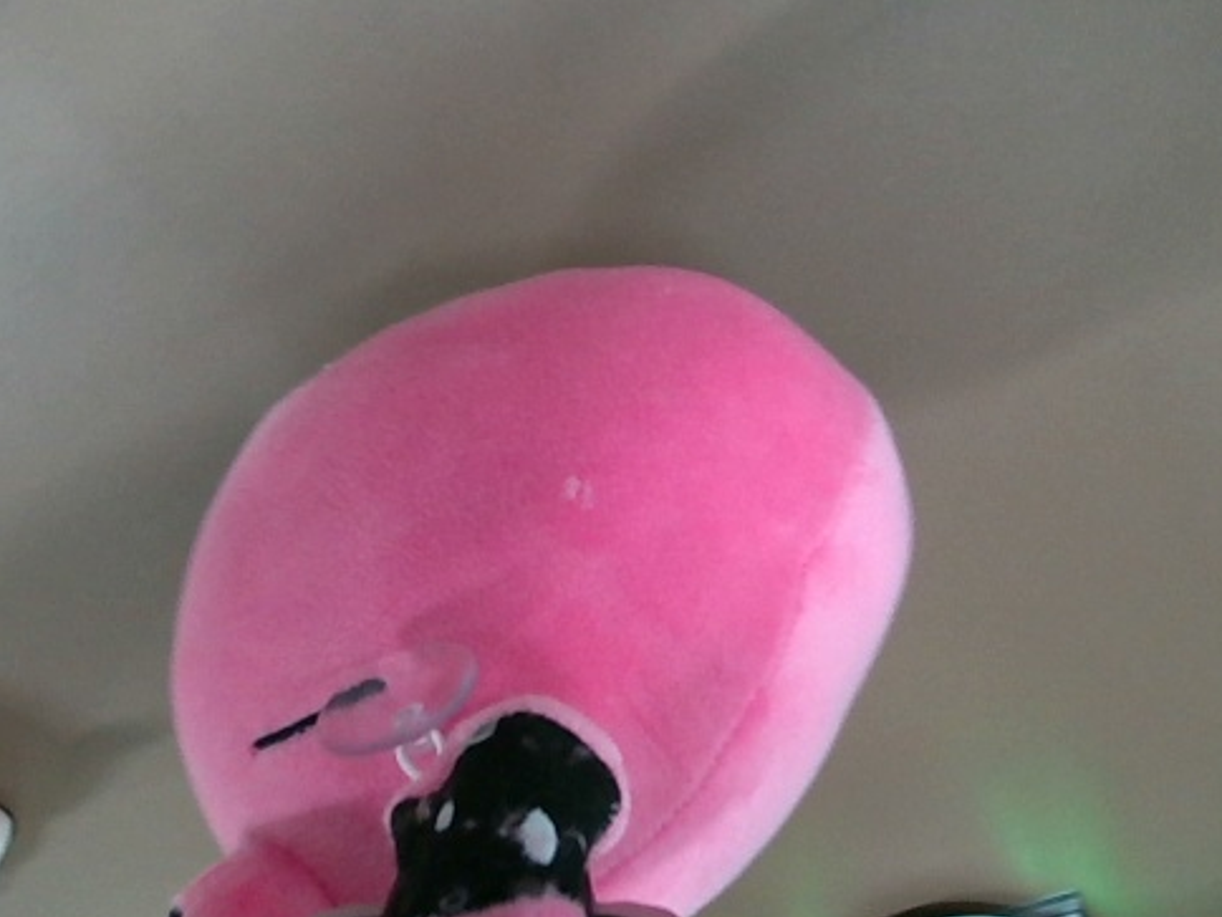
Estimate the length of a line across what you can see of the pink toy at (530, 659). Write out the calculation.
Real size ≈ 14.1 cm
Opposite edges: (242, 454), (772, 832)
Size in the image = √((772 − 242)² + (832 − 454)²) = 651 px
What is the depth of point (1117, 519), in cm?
43.2
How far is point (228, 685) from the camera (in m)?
0.20
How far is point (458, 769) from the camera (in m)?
0.14
